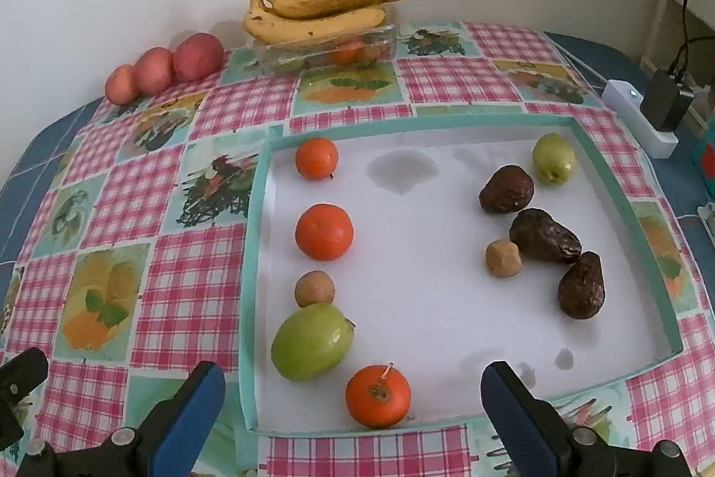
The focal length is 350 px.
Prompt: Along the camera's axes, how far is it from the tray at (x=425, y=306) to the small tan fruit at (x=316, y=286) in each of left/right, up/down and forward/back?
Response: 7 cm to the left, 1 cm up, 0 cm back

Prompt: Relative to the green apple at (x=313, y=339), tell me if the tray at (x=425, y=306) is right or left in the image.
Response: right

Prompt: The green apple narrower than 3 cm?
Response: no

